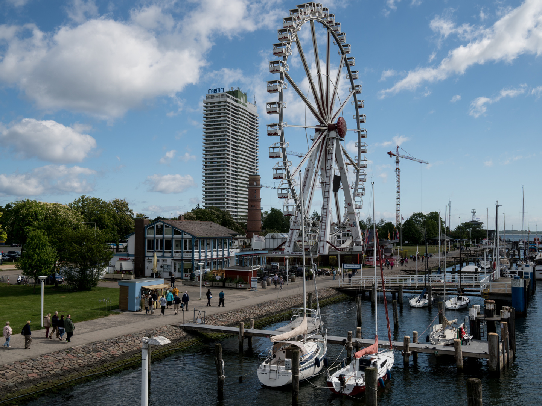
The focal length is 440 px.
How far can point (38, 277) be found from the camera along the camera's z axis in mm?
23307

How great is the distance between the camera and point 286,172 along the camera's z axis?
47301mm

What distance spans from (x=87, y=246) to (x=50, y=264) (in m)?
3.40

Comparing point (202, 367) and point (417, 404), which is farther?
point (202, 367)

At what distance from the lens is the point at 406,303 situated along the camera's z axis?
4493 cm

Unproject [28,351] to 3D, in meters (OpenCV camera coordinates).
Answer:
(-11.59, 7.10, 20.93)

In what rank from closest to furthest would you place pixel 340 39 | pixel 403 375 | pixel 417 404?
pixel 417 404 → pixel 403 375 → pixel 340 39

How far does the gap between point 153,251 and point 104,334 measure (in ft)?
87.4

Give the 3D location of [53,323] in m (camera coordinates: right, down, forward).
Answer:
(-11.44, 6.36, 23.00)

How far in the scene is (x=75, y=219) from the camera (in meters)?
69.0

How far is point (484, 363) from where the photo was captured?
24.1 meters

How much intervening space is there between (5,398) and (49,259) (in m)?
22.5

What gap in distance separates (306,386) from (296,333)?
253 centimetres

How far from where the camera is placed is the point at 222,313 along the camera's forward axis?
31.3m

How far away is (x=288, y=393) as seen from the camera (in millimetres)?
20104

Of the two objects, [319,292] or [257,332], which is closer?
[257,332]

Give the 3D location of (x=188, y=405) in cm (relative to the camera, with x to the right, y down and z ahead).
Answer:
(-348, 854, 1840)

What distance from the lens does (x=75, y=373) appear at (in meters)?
20.3

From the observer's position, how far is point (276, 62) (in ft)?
147

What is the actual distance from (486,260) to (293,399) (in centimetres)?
6230

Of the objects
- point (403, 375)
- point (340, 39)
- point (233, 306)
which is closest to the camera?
point (403, 375)

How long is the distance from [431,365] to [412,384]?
333cm
